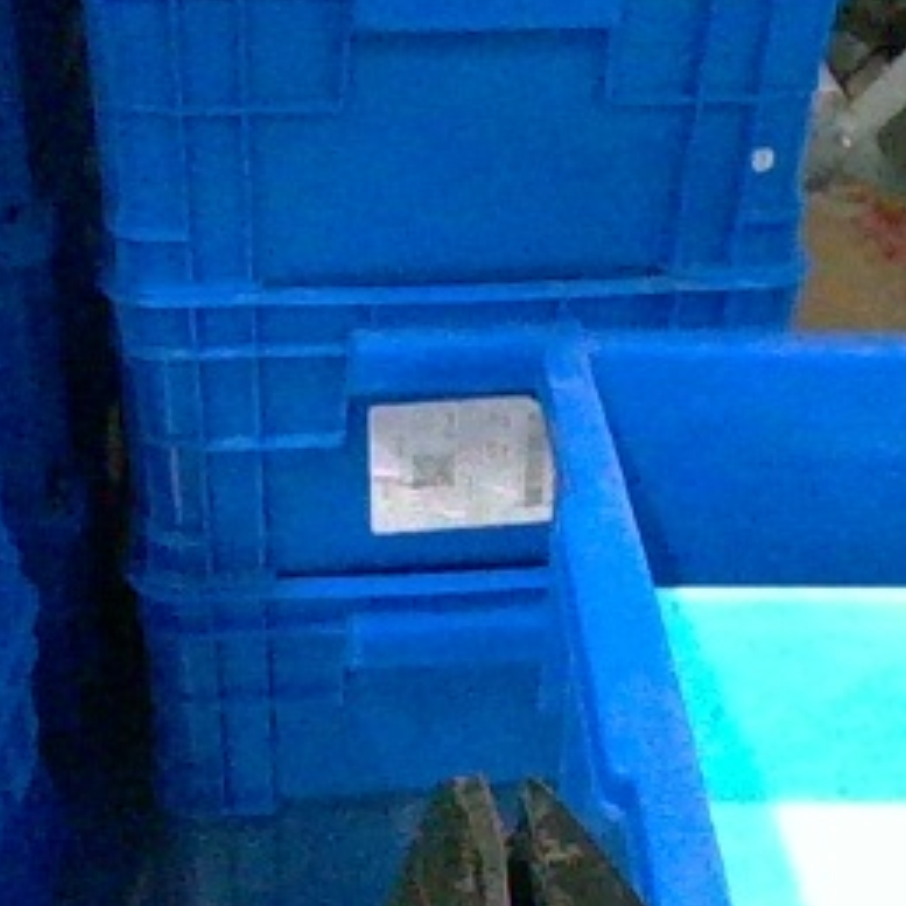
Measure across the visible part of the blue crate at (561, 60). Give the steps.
Real span ~ 29.3 cm
Edges: (87, 32), (817, 76)
Span in pixels = sqrt((817 - 87)**2 + (76 - 32)**2) = 731 px
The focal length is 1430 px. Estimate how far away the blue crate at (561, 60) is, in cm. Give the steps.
Distance = focal length * real span / span in pixels = 1430 * 29.3 / 731 = 57.3 cm
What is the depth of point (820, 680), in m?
0.510
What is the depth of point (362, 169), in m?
0.573
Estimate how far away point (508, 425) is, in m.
0.643
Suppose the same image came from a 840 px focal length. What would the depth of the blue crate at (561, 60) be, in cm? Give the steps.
Distance = focal length * real span / span in pixels = 840 * 29.3 / 731 = 33.7 cm
